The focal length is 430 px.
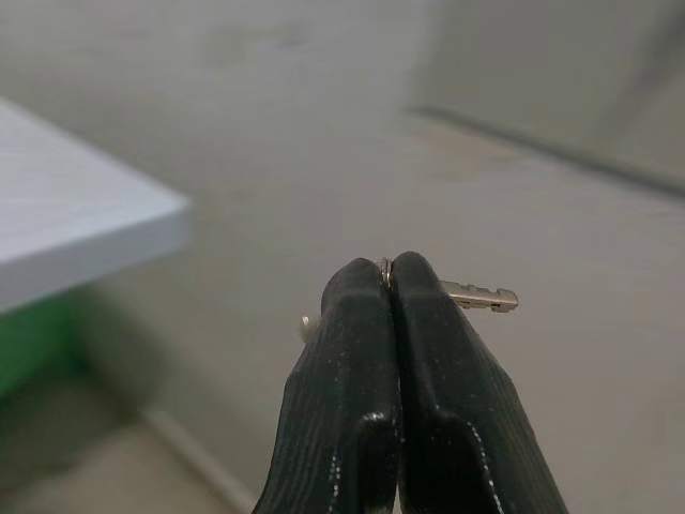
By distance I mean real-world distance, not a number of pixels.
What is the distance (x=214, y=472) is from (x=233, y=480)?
0.191ft

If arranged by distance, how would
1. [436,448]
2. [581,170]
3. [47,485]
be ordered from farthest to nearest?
1. [47,485]
2. [581,170]
3. [436,448]

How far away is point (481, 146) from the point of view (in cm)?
40.6

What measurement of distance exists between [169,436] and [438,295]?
1.11 meters

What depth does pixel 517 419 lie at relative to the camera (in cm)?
6.0

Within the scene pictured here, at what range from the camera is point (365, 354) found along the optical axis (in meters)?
0.06

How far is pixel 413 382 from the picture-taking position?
2.44 inches

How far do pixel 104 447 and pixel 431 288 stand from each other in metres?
1.14

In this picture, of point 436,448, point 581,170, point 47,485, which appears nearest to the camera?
point 436,448

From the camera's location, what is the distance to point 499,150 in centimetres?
39.6

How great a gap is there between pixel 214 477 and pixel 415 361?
3.475 ft

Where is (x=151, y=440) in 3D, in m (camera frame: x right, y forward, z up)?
(-0.438, 0.999, -0.436)

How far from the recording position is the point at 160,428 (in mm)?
1025

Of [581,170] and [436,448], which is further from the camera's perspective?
[581,170]

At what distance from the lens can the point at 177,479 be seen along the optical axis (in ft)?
3.10

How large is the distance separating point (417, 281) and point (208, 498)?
104.0cm

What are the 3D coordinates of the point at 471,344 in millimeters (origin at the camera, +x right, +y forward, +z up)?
(20, 66, -14)

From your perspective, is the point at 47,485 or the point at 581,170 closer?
the point at 581,170

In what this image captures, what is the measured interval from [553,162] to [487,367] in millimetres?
358

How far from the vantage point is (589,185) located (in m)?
0.35

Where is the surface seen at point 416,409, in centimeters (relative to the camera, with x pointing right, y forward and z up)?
(1.1, 6.0, -2.2)

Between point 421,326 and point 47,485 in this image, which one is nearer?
point 421,326

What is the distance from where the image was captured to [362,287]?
0.08 meters
